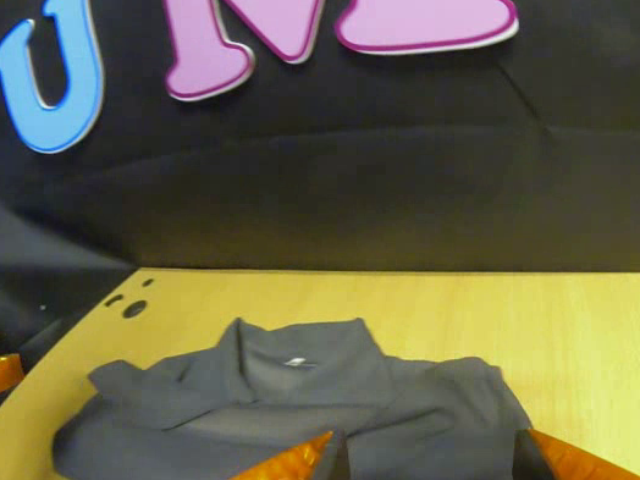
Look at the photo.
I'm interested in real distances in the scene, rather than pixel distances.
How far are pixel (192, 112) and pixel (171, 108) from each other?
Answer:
3.1 cm
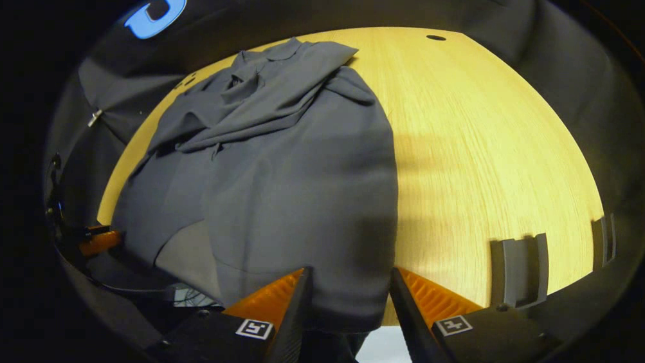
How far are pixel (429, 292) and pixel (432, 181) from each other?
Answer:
10.7 cm
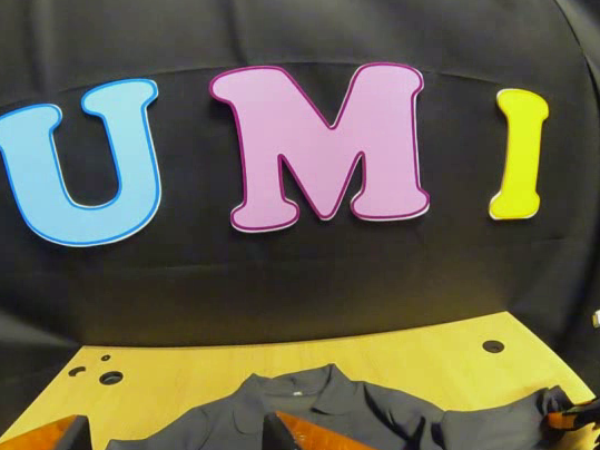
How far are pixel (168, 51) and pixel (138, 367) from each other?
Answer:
72.2 cm
